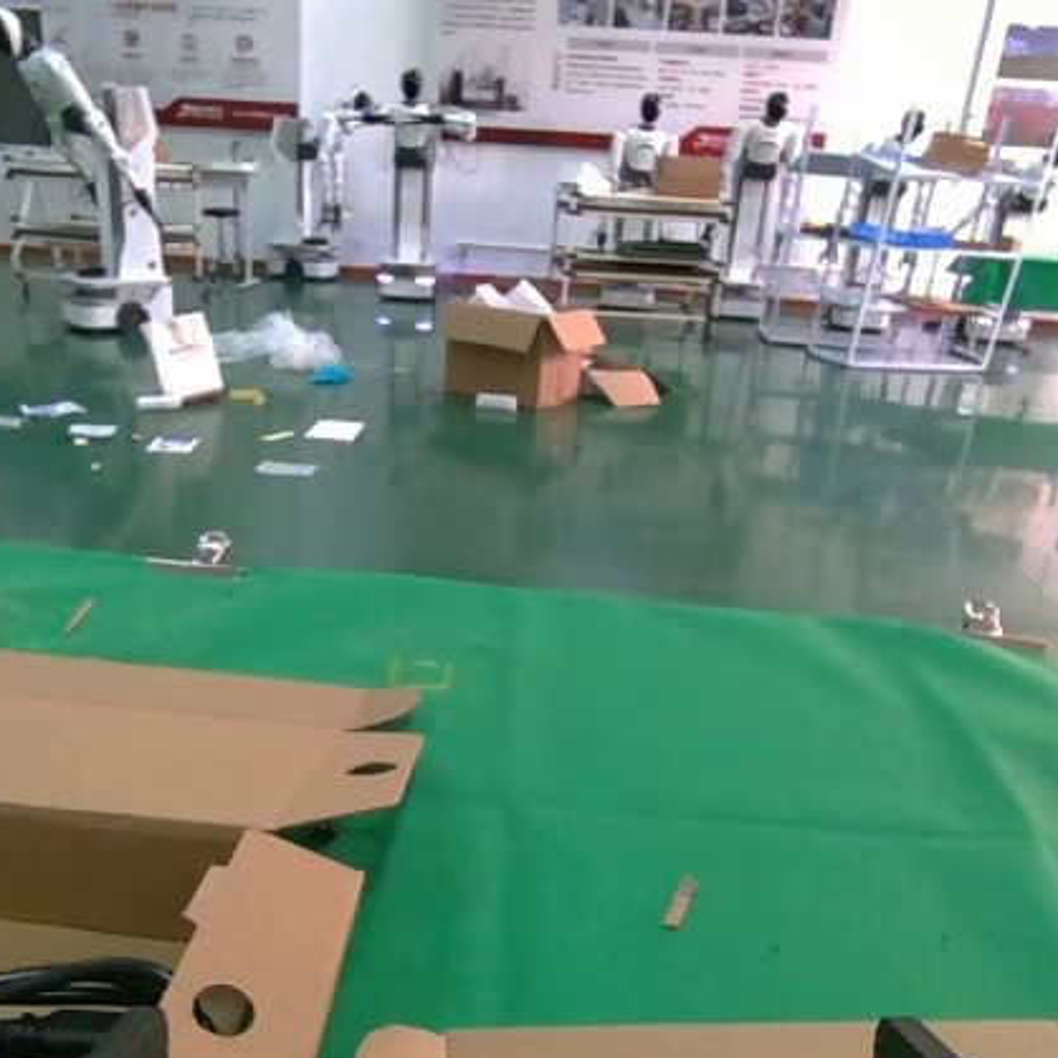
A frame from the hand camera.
Question: Report the longest visible dimension of the box near 525,355. Round it.
Answer: 0.6 metres

Question: Ignore everything else; how wide is the box near 525,355? Round it.
Answer: 0.3 metres

Question: Looking at this photo, what's the depth of the box near 525,355? Round it.
Answer: 4.1 metres

